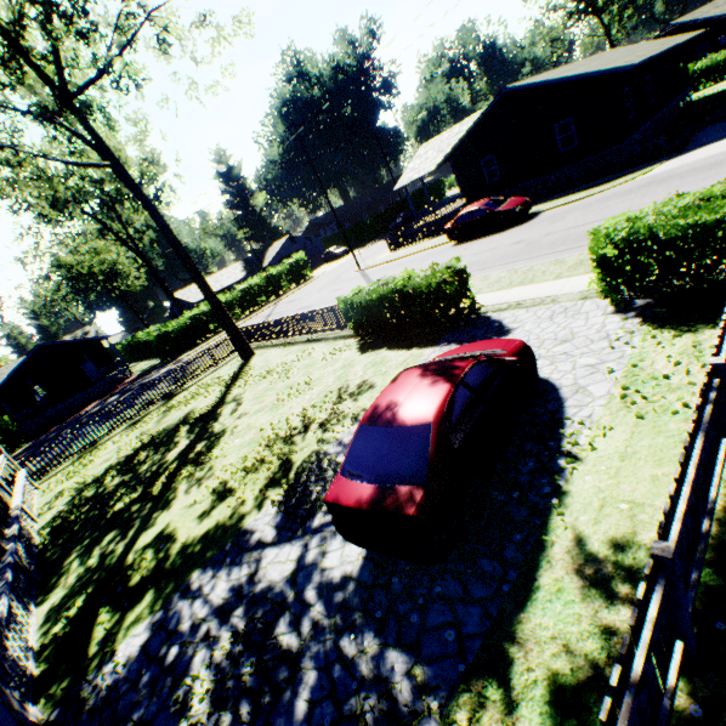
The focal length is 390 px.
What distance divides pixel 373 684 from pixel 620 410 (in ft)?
16.4

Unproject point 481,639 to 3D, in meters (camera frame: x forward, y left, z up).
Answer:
(3.95, -1.21, -2.82)

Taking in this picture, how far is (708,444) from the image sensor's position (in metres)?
4.05

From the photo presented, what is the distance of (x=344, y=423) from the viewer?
9506mm

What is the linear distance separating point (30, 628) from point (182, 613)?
13.3ft

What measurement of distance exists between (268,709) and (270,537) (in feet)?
9.26

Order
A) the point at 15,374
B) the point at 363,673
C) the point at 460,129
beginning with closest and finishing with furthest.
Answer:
the point at 363,673 → the point at 460,129 → the point at 15,374

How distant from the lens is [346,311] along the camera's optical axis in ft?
48.9

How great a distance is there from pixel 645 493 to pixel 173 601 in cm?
727

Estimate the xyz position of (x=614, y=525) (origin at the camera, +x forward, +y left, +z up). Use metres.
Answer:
(4.42, -2.84, -1.83)

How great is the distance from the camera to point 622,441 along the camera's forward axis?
541cm

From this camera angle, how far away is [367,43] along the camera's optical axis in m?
65.1

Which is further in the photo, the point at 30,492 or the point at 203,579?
the point at 30,492

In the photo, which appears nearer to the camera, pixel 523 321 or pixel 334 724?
pixel 334 724

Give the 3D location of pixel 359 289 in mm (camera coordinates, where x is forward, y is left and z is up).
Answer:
(15031, 136, 2840)

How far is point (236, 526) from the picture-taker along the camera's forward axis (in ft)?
25.1

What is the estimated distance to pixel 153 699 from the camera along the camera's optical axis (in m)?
4.96

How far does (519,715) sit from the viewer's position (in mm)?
3303

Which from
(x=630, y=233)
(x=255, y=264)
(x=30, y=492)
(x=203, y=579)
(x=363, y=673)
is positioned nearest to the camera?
(x=363, y=673)

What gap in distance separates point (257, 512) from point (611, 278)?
8.77 meters

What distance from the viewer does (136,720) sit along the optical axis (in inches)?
189

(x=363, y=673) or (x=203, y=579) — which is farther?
(x=203, y=579)

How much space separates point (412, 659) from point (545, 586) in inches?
63.5
